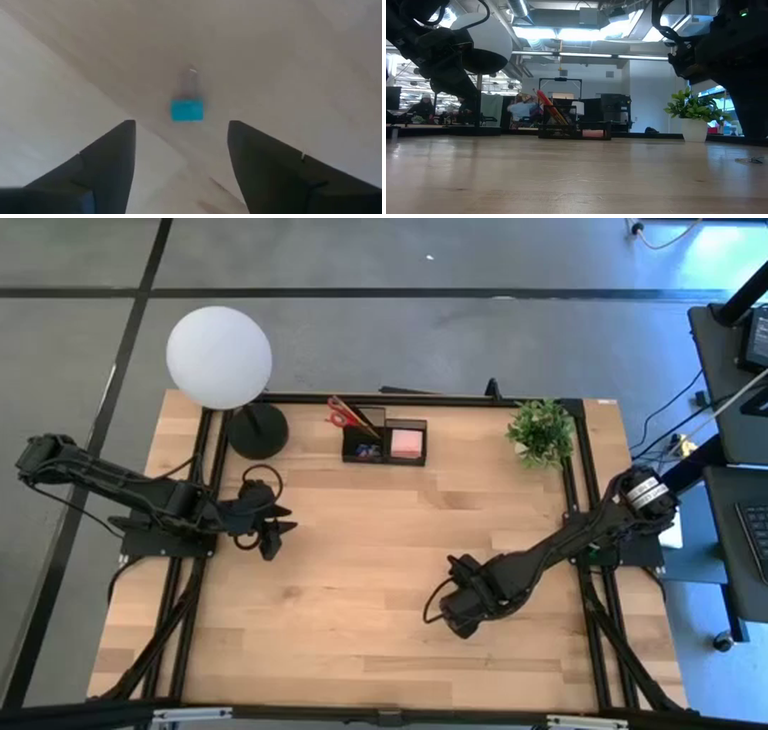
The axial distance from the jaws to the small blue clip at pixel (187, 110) is 0.016 m.
